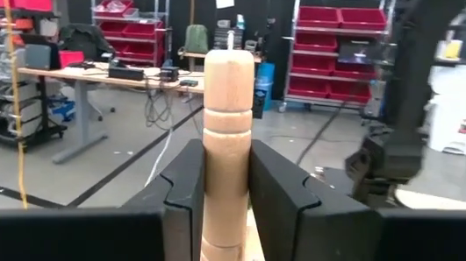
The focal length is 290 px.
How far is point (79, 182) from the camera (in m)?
2.130
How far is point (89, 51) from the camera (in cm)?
338.0
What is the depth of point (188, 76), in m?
2.168
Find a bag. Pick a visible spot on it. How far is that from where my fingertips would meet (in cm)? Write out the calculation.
Where the fingertips would meet: at (227, 155), depth ≈ 11.0 cm
Bag: at (197, 32), depth ≈ 395.3 cm
Ahead = object depth - fingertip depth = 395.3 - 11.0 = 384.3 cm
Right of the fingertips ≈ -6.3 cm
Down from the fingertips ≈ -103.6 cm
Distance = √(ahead² + right² + down²) = √(384.3² + (-6.3)² + (-103.6)²) = 398.1 cm
